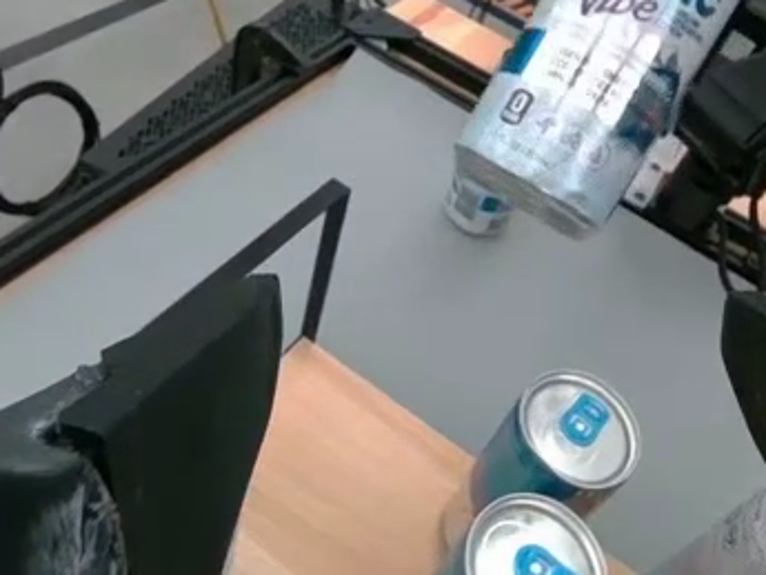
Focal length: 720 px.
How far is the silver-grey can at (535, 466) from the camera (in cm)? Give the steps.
True size ≈ 4.9 cm
Edges: (493, 438), (594, 507)
Size in the image = sqrt((594 - 493)^2 + (507 - 438)^2) = 122 px
Depth = focal length * true size / size in the image = 720 * 4.9 / 122 = 28.9 cm
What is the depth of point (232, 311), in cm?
9.2
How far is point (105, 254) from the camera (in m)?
0.50
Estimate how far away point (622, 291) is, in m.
0.59
